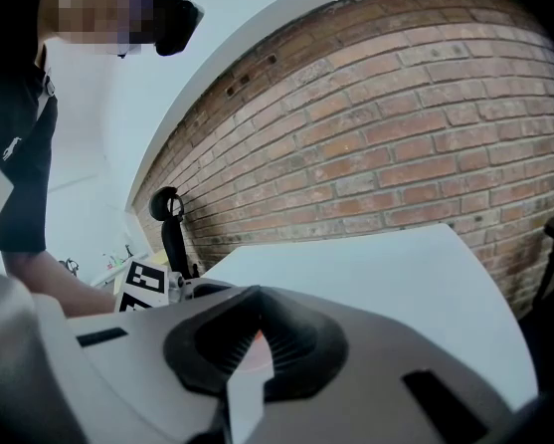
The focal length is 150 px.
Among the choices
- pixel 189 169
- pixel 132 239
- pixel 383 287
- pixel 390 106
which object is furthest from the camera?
pixel 132 239

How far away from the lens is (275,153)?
1.504 ft

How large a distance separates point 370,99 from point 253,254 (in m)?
0.633

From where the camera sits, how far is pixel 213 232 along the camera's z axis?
30.68 inches

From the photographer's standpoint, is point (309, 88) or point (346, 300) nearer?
point (346, 300)

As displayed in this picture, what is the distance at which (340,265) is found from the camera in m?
0.355

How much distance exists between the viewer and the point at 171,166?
0.754 metres

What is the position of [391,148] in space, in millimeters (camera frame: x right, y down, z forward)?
(292, -181, 305)

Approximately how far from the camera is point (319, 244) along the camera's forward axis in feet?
1.592

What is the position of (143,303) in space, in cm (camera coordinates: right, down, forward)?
(-15.8, 10.0, 13.1)

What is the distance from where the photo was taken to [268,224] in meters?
0.585

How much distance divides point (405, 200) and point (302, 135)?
33.9 cm

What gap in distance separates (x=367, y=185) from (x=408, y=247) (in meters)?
0.189

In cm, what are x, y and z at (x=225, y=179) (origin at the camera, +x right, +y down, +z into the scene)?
(-21.8, -17.8, 59.7)

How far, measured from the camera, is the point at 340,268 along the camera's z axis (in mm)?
346

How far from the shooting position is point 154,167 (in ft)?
2.839

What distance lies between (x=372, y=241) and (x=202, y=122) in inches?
30.60

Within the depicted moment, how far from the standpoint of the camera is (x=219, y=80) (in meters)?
0.414

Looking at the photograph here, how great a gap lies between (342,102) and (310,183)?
247 millimetres

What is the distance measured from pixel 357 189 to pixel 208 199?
0.645 metres

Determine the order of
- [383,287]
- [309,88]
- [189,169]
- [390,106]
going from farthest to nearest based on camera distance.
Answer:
1. [189,169]
2. [309,88]
3. [390,106]
4. [383,287]

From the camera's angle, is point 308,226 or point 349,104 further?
point 308,226

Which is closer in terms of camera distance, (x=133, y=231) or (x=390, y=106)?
(x=390, y=106)
